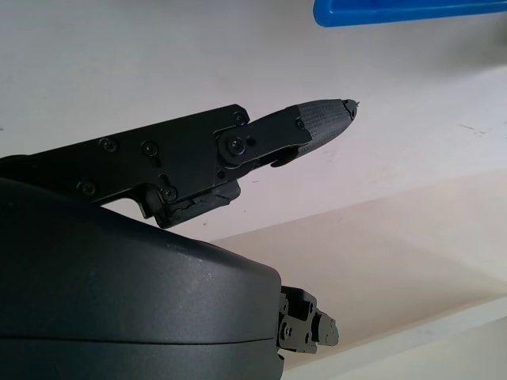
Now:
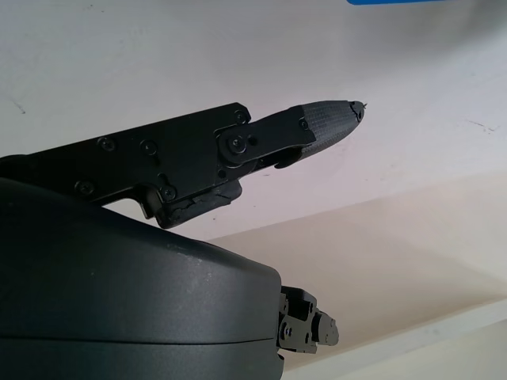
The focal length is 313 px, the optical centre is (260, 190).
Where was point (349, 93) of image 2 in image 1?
hidden
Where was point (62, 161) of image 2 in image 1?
on the gripper
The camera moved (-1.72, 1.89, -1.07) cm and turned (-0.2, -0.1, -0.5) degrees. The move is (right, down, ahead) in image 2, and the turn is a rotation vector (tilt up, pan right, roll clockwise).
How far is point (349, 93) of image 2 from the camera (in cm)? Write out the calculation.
Same point in image 1: hidden, so can't triangulate
Estimated depth: about 32.0 cm
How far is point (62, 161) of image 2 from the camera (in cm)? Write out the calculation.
Same point in image 1: it moves with the camera, so can't triangulate
Estimated depth: about 6.8 cm
